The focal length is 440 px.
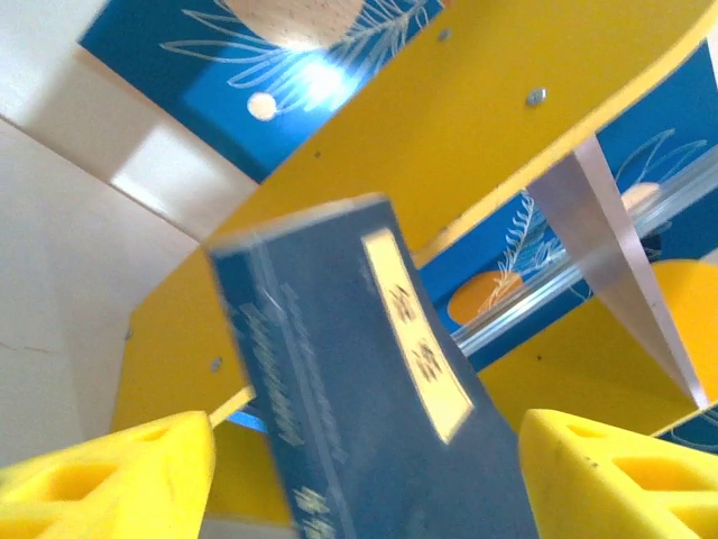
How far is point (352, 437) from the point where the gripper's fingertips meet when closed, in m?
0.04

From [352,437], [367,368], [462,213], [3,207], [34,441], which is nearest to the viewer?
[352,437]

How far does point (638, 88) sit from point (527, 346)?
0.55 metres

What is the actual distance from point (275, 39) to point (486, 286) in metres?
0.59

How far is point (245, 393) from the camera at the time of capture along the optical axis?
0.29 metres

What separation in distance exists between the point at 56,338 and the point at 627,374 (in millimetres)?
665

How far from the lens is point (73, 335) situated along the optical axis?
397mm

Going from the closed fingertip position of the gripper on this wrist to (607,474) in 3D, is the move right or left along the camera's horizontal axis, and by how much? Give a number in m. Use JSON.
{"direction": "right", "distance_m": 0.035}

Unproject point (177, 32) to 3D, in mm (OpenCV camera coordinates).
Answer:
(-206, -268, 494)

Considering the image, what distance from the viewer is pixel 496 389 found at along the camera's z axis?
27.65 inches

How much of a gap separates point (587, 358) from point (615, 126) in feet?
1.22

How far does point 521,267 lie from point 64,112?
772 mm

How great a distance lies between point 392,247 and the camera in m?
0.20

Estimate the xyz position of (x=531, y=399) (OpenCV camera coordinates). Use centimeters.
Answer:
(25.8, 19.6, 66.0)

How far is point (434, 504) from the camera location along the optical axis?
159 mm

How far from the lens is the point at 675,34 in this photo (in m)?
0.20

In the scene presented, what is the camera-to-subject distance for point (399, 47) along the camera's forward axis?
557 mm

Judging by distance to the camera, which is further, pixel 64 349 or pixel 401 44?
pixel 401 44

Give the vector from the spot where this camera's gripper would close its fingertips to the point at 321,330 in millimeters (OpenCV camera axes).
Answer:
(-13, -17, 35)

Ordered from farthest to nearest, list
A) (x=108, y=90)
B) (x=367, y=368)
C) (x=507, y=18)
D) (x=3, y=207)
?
(x=108, y=90), (x=3, y=207), (x=507, y=18), (x=367, y=368)

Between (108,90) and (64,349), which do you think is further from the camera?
(108,90)

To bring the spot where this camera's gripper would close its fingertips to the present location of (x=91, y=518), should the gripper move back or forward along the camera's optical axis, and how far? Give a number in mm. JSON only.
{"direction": "back", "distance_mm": 38}

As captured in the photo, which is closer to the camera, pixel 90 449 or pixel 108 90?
pixel 90 449

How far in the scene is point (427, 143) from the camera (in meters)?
0.28

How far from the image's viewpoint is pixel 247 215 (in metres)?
0.40

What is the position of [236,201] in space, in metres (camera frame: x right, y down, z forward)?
(-0.180, -0.098, 0.644)
